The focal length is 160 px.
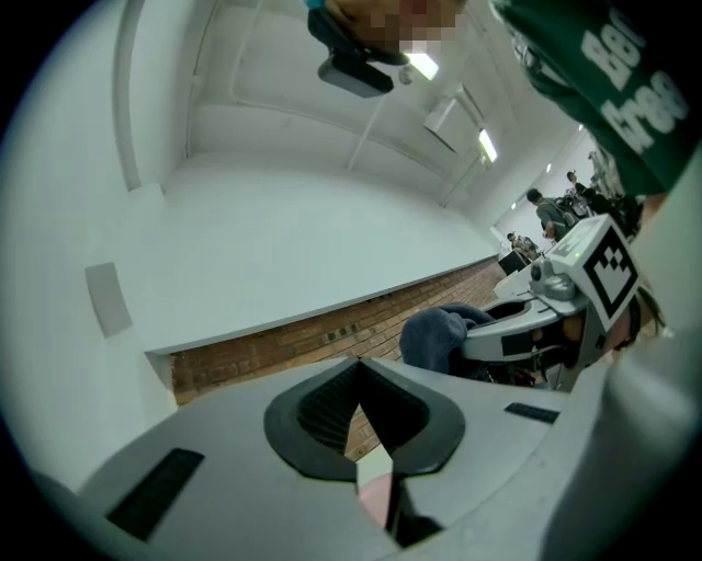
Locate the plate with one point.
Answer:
(375,496)

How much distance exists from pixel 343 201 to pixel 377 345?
3.974 ft

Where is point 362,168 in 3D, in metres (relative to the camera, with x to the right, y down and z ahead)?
(0.139, -1.467, 1.938)

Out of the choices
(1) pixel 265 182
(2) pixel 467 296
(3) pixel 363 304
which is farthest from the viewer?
(2) pixel 467 296

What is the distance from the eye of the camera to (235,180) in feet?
3.491

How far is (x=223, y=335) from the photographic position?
1.758ft

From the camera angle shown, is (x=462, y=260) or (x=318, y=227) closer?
(x=318, y=227)

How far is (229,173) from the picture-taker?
1089mm

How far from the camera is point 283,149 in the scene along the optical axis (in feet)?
4.744

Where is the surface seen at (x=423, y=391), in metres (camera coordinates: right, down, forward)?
(0.029, 0.045, 0.056)

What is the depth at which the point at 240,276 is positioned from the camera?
69.5 cm

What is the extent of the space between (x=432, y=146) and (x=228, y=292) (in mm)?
3045

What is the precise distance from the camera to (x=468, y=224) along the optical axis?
2710mm

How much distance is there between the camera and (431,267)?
1.316 meters

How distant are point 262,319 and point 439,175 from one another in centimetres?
326.1

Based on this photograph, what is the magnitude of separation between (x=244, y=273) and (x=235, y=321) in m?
0.242

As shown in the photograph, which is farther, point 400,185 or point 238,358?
point 400,185

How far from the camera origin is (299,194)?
1227 mm
